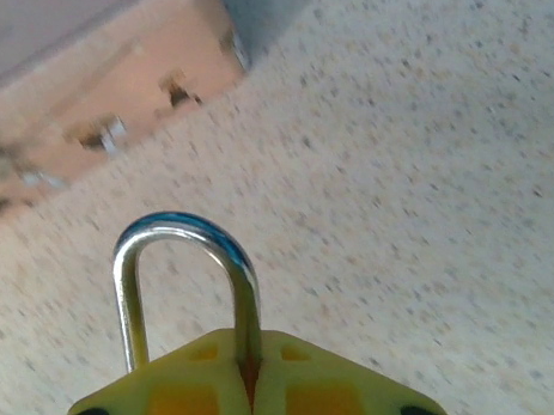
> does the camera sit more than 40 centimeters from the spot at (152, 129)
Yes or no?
no
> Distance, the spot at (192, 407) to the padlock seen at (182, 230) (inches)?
about 1.1 inches
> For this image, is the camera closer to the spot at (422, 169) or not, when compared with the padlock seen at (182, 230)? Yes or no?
no
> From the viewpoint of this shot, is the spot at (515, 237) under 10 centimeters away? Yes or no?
no
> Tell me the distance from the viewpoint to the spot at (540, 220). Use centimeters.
about 19.8 centimeters
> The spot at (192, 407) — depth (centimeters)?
about 7.3 centimeters
